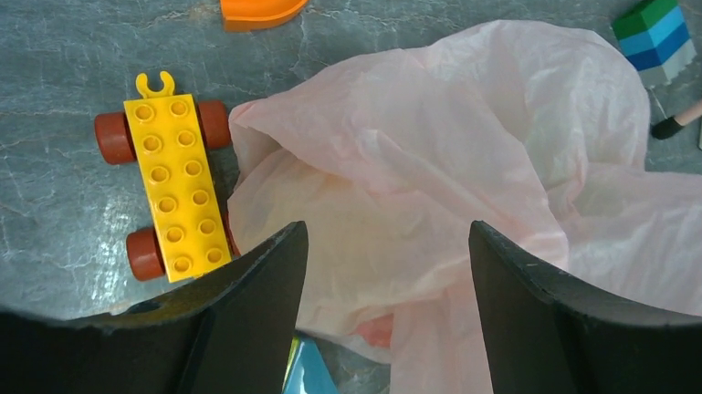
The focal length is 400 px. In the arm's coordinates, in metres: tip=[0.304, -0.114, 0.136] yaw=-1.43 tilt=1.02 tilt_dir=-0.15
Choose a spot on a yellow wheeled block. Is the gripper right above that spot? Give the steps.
Yellow wheeled block: pixel (174, 186)
Going straight down, the gripper lands at: (371, 230)
Offset right in the picture ~ -0.077 m
Offset up in the picture ~ 0.021 m
Picture right, in the arm's axes = (cos(yaw), sin(yaw)) = (cos(-1.43), sin(-1.43)) = (0.140, -0.990)
Picture up, in the arm's axes = (-sin(yaw), cos(yaw)) = (0.990, 0.140)
Move = offset right * picture right + offset up * picture up = -0.077 * (0.140, -0.990) + 0.021 * (0.990, 0.140) = (0.010, 0.079) m
Goal = tip + move = (0.304, -0.114) + (0.010, 0.079) = (0.314, -0.035) m
Length of the move = sqrt(0.010**2 + 0.079**2) = 0.080 m
Lined up (within 0.02 m)? 0.080 >= 0.02, so no
